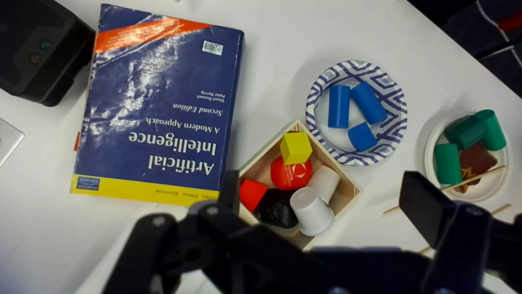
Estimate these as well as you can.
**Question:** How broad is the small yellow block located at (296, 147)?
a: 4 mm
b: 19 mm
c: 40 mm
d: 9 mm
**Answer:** c

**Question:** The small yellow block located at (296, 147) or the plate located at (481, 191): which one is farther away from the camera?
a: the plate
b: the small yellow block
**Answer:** a

